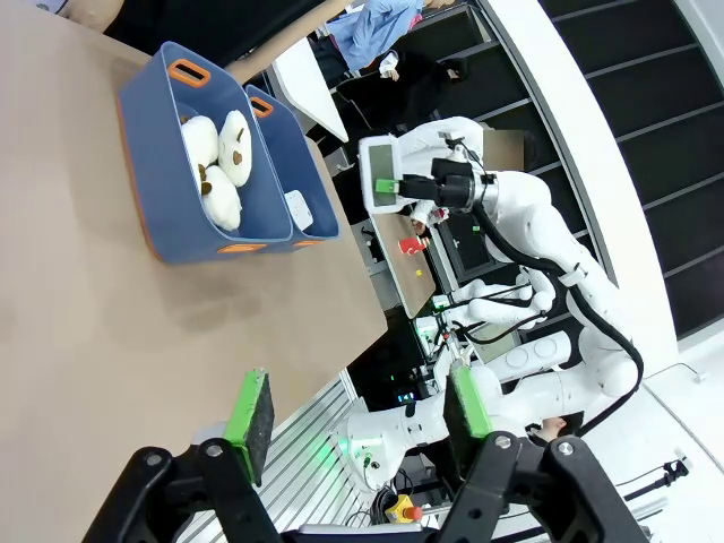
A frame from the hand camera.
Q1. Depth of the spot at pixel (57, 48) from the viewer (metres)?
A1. 0.33 meters.

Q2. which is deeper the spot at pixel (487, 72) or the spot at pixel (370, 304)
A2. The spot at pixel (487, 72).

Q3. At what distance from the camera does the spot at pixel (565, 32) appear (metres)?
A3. 3.78 meters.

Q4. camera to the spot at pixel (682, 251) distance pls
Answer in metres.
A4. 3.50 meters.

